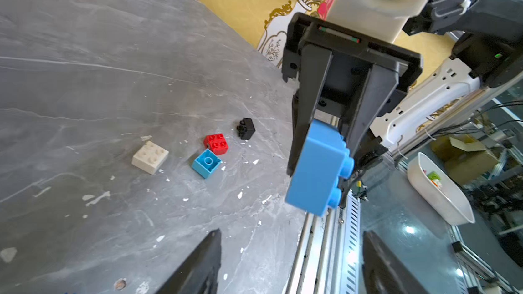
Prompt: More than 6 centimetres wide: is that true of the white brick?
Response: Nope.

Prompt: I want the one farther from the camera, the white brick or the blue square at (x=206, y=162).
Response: blue square

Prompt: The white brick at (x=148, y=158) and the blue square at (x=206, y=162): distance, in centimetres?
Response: 8.3

